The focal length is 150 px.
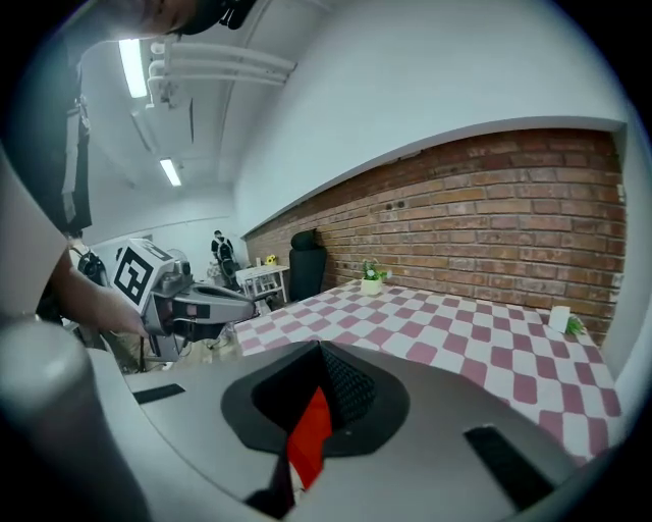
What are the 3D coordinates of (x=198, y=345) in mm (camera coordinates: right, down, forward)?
(-1577, 971, 1476)

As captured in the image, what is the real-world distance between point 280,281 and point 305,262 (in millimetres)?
752

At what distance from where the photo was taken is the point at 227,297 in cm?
21.3

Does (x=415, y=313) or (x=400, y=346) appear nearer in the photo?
(x=400, y=346)

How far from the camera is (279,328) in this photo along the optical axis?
560 mm

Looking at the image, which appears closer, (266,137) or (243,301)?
(243,301)

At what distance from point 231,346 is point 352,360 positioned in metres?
1.981

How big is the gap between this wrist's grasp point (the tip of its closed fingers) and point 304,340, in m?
0.421

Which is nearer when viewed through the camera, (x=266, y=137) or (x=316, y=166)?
(x=316, y=166)

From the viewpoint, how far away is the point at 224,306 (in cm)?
17.0

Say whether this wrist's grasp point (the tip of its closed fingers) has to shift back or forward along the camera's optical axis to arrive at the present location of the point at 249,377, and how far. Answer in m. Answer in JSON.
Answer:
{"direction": "back", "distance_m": 0.049}

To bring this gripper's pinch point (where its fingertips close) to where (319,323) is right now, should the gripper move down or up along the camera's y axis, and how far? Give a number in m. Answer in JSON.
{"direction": "down", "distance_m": 0.162}

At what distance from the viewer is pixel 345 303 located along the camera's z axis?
0.710m

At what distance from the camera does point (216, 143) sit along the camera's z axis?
1.902 m

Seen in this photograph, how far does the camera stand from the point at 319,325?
554 millimetres

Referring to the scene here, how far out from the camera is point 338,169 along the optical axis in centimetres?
79.0

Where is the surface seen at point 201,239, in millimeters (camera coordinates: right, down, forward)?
(-3170, -730, 3304)

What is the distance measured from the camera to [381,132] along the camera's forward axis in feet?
1.755

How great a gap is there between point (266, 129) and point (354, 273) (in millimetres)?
1961

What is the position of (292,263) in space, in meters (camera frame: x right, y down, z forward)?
(-0.301, -0.036, 1.447)

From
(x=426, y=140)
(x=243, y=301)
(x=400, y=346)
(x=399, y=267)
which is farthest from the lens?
(x=399, y=267)

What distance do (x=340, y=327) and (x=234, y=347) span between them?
5.211 ft

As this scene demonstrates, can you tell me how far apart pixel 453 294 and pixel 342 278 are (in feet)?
2.471

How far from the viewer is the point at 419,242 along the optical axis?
67.5 cm

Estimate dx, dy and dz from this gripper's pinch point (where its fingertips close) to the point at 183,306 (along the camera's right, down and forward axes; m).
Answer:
(-0.161, -0.006, 0.037)

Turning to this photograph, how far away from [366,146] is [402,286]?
29.56 inches

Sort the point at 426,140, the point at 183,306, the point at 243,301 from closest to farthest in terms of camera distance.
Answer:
the point at 183,306 → the point at 243,301 → the point at 426,140
